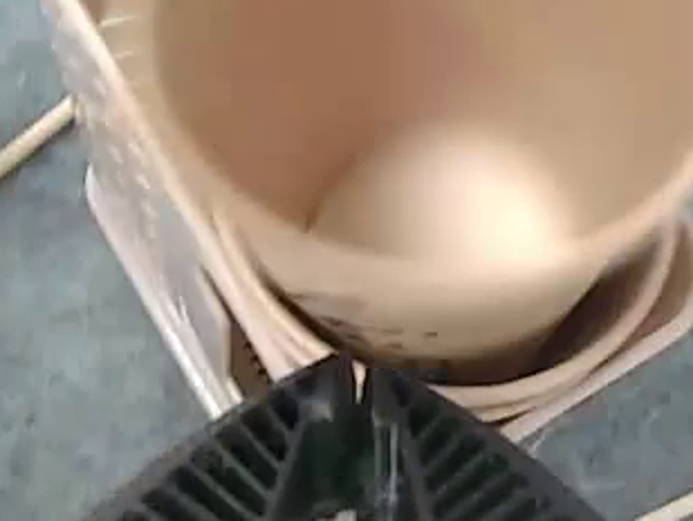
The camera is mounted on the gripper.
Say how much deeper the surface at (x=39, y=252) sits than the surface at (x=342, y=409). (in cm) 22.6
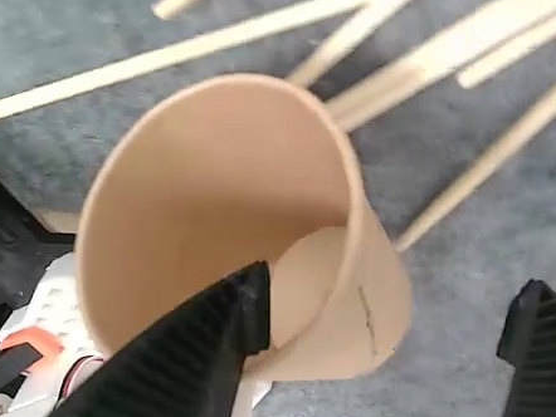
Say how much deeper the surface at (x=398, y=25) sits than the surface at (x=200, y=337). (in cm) 5.7
